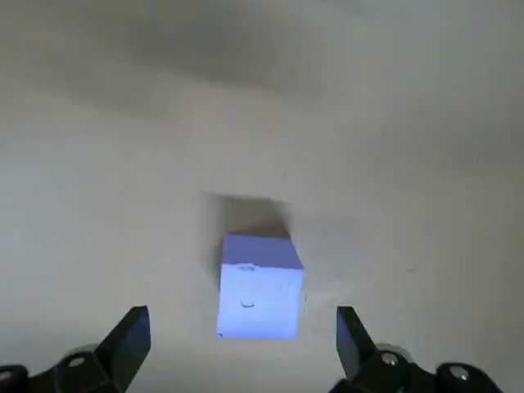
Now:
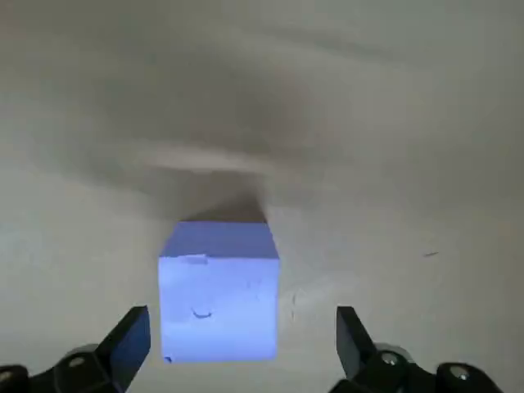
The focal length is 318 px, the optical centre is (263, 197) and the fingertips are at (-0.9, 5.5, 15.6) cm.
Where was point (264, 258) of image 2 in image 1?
[293, 268]
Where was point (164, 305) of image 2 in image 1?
[222, 297]
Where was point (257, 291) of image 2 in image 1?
[285, 291]
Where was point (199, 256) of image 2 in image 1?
[249, 265]
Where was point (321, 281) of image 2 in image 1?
[330, 285]
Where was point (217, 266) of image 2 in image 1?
[260, 272]
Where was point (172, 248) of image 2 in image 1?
[228, 257]
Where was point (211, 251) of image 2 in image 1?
[256, 261]
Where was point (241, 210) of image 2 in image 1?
[271, 227]
